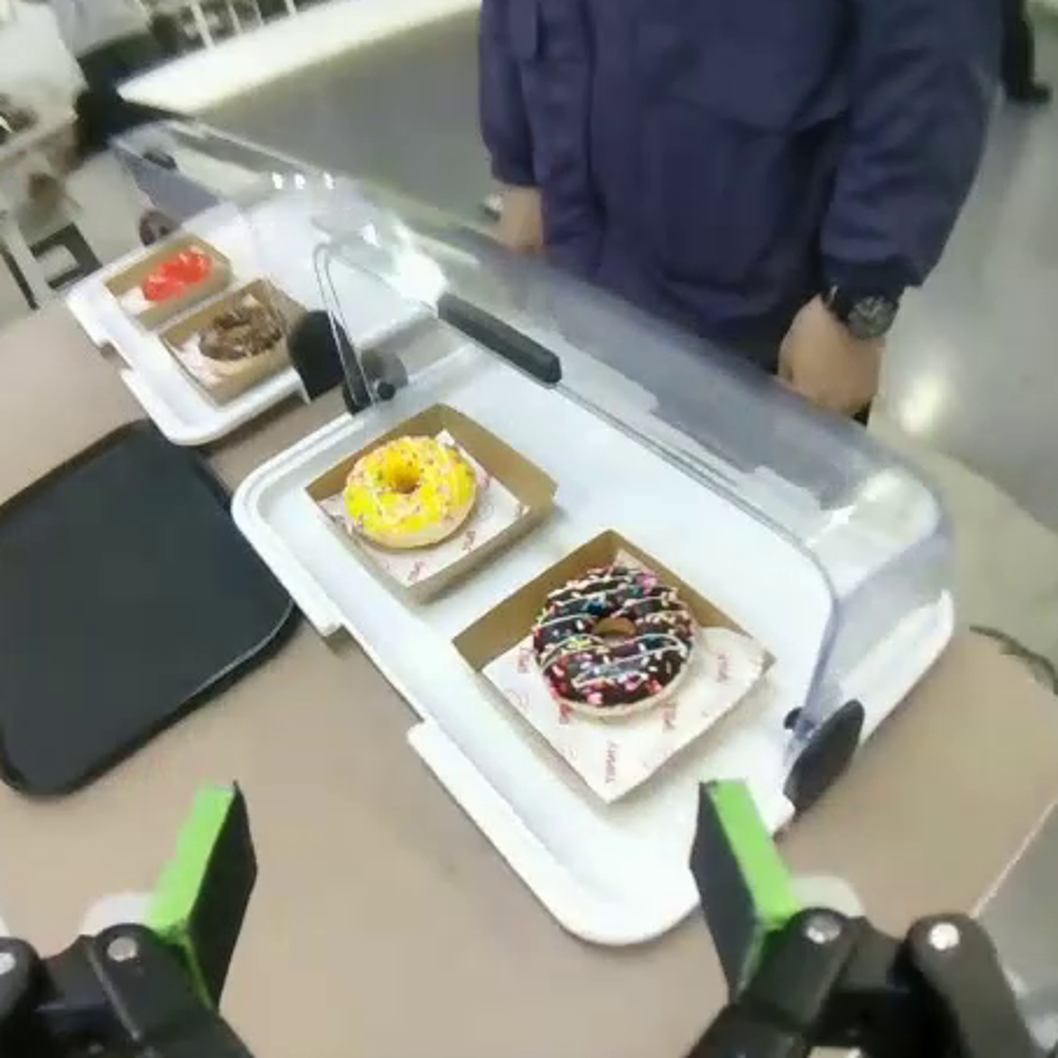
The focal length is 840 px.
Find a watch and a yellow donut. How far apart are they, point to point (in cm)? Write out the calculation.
Watch: at (865, 313), depth ≈ 60.8 cm
Yellow donut: at (408, 490), depth ≈ 61.0 cm
Gap across the image ≈ 39.8 cm
Depth gap = 61.0 − 60.8 = 0.2 cm
Distance = √(gap across the image² + depth gap²) = √(39.8² + 0.2²) = 39.8 cm
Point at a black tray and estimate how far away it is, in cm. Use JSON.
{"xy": [108, 595], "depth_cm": 63.4}
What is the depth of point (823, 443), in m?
0.340
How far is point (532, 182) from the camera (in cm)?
82.5
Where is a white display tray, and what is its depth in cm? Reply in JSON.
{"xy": [607, 863], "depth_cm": 41.1}
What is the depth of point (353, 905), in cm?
43.0
